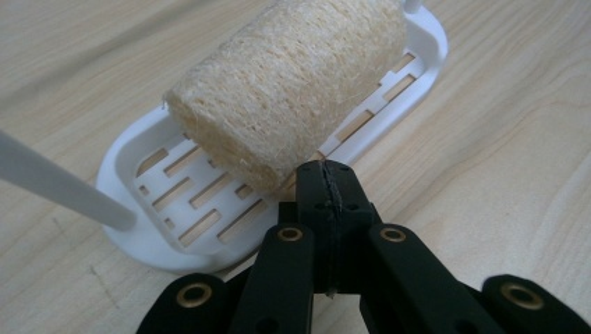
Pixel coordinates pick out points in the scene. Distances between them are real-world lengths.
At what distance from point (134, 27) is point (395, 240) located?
167 millimetres

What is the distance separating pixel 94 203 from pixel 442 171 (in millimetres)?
127

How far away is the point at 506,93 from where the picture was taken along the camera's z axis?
148 mm

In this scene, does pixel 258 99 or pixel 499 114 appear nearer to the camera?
pixel 258 99

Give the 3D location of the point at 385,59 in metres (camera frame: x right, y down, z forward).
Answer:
(0.033, -0.040, 0.111)

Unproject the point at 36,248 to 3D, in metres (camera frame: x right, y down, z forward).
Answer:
(-0.096, 0.030, 0.111)

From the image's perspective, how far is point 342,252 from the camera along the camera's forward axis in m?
0.076

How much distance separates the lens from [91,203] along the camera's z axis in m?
0.079

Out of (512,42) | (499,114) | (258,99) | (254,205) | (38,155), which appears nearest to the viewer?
(38,155)

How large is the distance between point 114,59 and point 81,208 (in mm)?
102

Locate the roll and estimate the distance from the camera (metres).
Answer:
(300,84), 0.094 metres

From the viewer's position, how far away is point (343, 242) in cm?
7.5

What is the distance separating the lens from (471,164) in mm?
131

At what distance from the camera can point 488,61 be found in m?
0.156

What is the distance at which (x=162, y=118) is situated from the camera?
118mm

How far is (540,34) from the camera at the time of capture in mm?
166

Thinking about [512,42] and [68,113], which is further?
[512,42]

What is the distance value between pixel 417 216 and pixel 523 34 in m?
0.129
